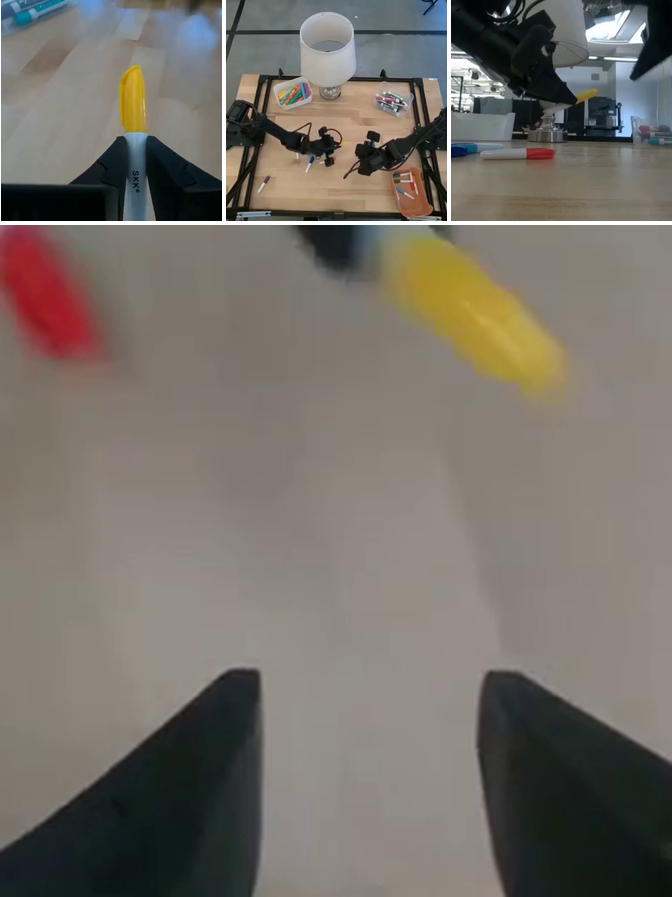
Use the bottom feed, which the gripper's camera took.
**Question:** Planning a pinch grasp on the yellow cap at x=464, y=306: how wide is it?
**Answer:** 1 centimeter

**Question:** How long is the yellow cap at x=464, y=306 from one end to the other?
**Answer:** That's around 4 centimeters.

**Question:** Give me the depth of the yellow cap at x=464, y=306.
**Answer:** 14 centimeters, roughly.

